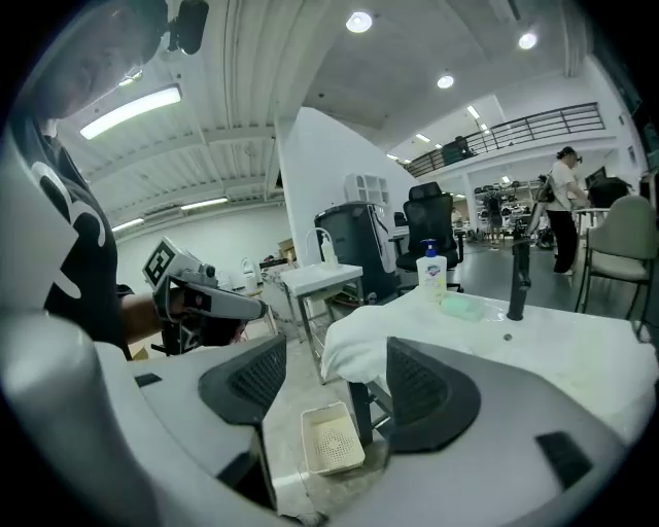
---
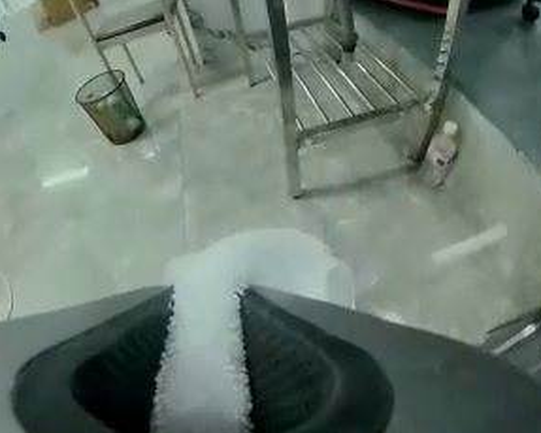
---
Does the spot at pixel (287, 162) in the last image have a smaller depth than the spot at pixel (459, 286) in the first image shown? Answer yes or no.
Yes.
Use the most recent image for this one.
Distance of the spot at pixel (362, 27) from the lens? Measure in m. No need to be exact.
0.9 m.
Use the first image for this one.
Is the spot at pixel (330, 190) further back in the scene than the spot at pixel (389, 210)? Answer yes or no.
No.
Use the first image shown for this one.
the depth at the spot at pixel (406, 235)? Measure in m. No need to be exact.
3.0 m.
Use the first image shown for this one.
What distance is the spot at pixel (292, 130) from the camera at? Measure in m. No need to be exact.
1.6 m.
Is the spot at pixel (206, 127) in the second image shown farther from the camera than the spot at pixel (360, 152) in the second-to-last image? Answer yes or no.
No.
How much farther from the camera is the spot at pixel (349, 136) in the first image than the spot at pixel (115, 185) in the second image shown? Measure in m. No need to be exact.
1.9 m.
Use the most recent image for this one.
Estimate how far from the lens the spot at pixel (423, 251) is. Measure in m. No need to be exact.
0.8 m.
